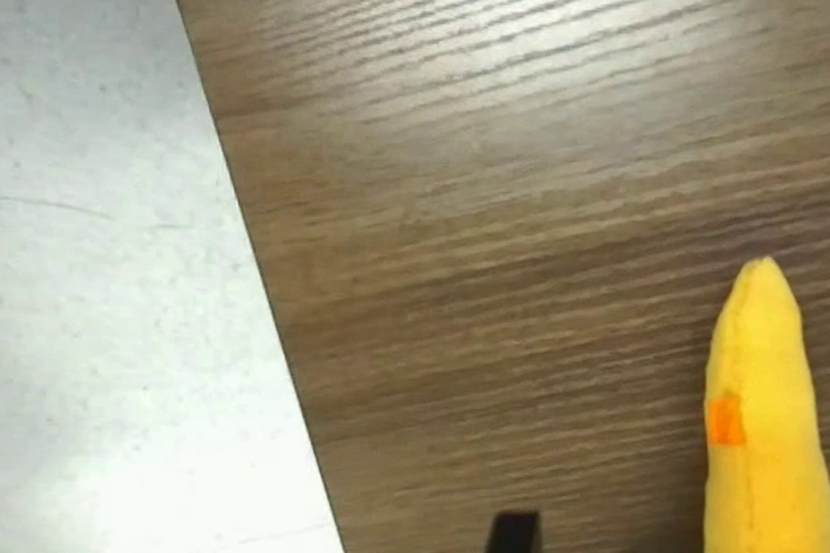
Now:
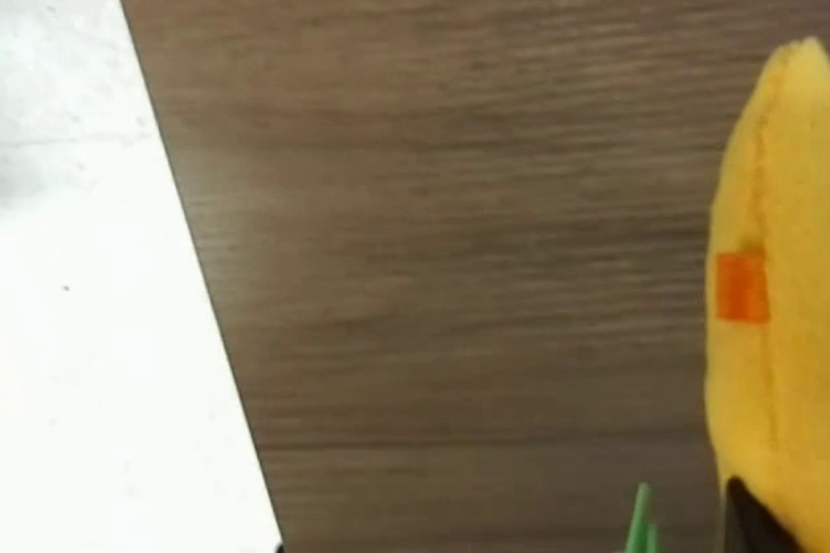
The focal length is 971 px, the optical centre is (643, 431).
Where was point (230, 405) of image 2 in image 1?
out of view
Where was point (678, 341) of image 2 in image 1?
out of view
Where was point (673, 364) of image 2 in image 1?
out of view
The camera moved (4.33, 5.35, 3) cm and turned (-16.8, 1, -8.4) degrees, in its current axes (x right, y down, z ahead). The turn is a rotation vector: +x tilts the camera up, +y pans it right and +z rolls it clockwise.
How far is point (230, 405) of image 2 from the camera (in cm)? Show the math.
Same point in image 1: out of view, so can't triangulate
Depth by eye ≈ 116.3 cm
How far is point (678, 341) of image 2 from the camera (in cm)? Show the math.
Same point in image 1: out of view, so can't triangulate
Depth by eye ≈ 26.2 cm
